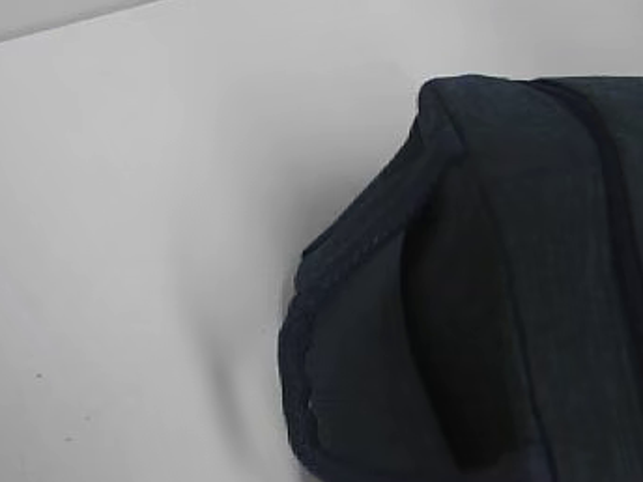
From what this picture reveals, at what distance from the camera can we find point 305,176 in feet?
1.828

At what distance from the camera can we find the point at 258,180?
552 millimetres

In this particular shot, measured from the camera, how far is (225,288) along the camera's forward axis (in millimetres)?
515

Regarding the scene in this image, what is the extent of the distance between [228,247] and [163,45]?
152 mm

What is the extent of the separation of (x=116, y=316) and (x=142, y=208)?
70mm

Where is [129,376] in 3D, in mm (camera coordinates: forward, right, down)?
(484, -101, 71)

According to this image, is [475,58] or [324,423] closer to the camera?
[324,423]

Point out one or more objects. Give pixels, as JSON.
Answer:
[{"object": "lunch bag", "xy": [595, 372]}]

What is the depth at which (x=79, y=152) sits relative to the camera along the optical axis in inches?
21.43

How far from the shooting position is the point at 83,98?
22.13 inches

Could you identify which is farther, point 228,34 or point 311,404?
point 228,34

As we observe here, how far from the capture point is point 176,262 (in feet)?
1.703

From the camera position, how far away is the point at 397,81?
0.597 m

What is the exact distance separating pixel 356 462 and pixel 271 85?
10.67 inches

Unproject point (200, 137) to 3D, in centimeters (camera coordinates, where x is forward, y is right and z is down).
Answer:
(56.0, -7.4, -6.4)

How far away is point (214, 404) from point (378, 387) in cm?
12.2

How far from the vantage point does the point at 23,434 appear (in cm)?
46.4
